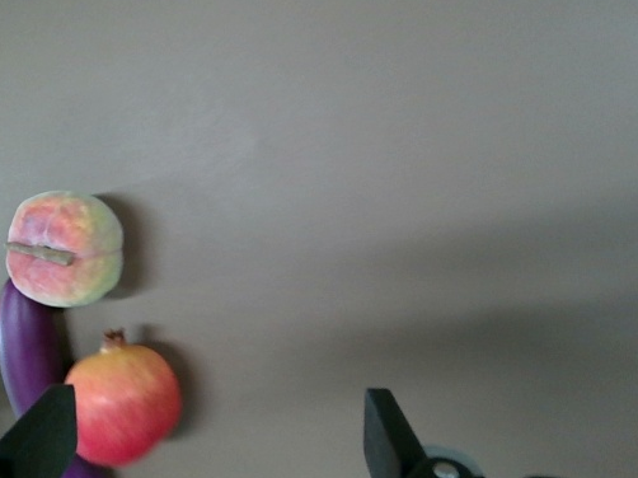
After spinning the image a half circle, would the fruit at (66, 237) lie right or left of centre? Right.
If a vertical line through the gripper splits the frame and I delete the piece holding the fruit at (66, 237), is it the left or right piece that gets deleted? Left.
